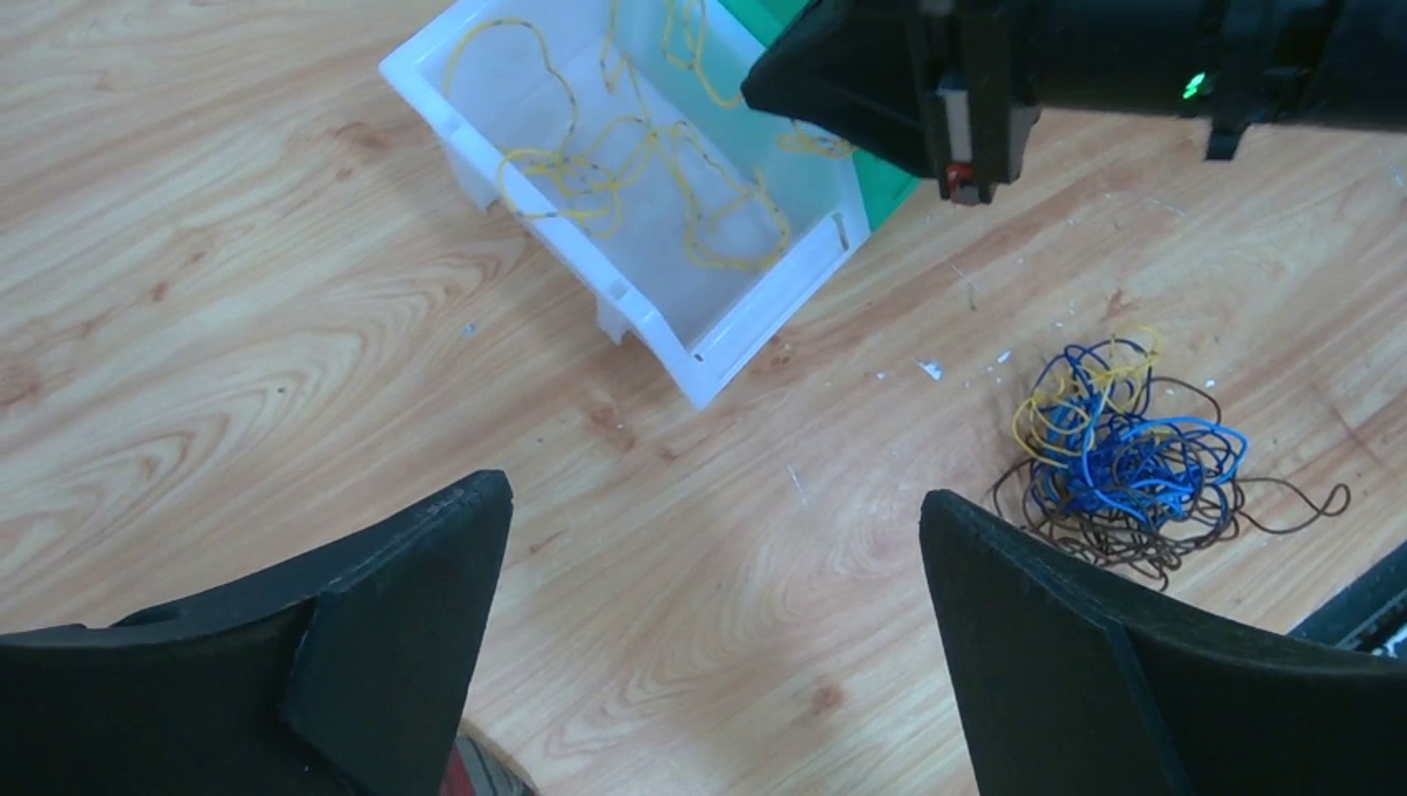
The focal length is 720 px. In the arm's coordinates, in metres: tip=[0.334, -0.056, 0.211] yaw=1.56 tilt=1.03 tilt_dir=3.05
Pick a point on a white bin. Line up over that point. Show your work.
White bin: pixel (691, 315)
Going straight down, the gripper lands at: (663, 504)
Error right in the image: about 0.011 m
Error up in the image: about 0.093 m
Image right, in the arm's axes = (cos(yaw), sin(yaw)) = (cos(1.56), sin(1.56)) = (0.011, 1.000)
Image up, in the arm's axes = (-sin(yaw), cos(yaw)) = (-1.000, 0.011)
Move = error right * image right + error up * image up = 0.011 * (0.011, 1.000) + 0.093 * (-1.000, 0.011) = (-0.093, 0.012) m
Target = tip + move = (0.334, -0.056) + (-0.093, 0.012) = (0.241, -0.044) m
Length of the move = sqrt((-0.093)^2 + 0.012^2) = 0.094 m
Lined up before the move (within 0.02 m)? 0.094 >= 0.02, so no
